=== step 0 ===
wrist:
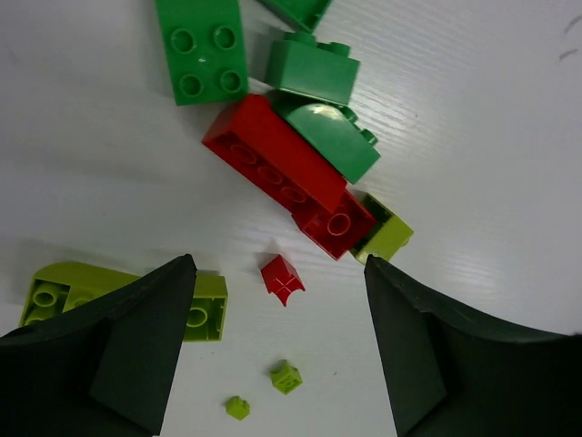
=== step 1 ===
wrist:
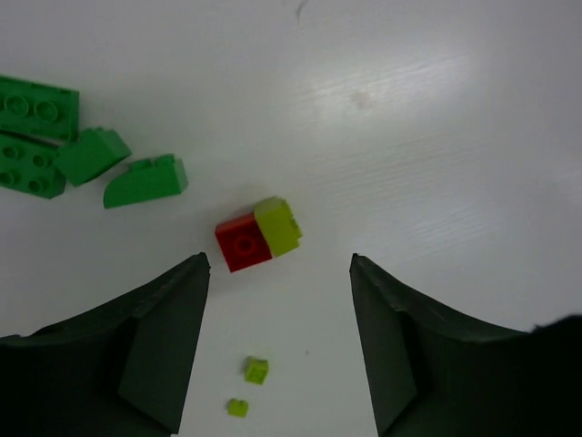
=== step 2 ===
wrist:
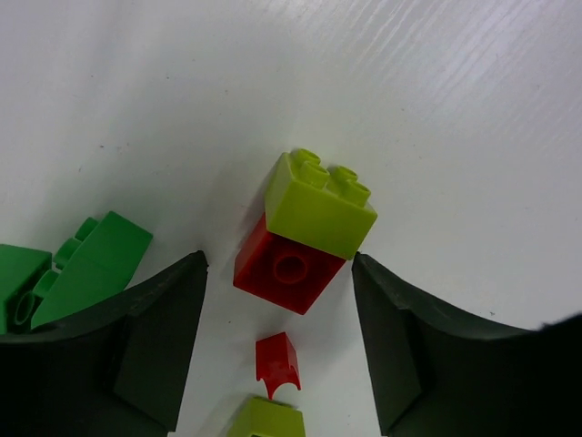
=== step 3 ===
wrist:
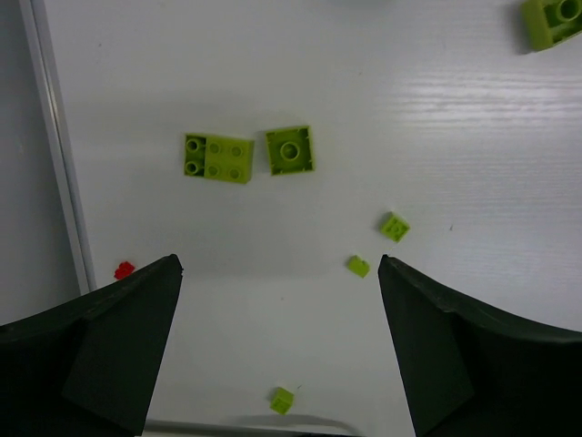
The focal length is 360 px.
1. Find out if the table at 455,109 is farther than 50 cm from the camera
No
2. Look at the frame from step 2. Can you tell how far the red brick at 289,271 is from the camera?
13.4 cm
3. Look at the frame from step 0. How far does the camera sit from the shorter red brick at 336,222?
19.4 cm
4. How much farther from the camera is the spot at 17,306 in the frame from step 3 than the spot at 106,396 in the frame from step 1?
26.9 cm
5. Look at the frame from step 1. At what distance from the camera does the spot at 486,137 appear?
27.0 cm
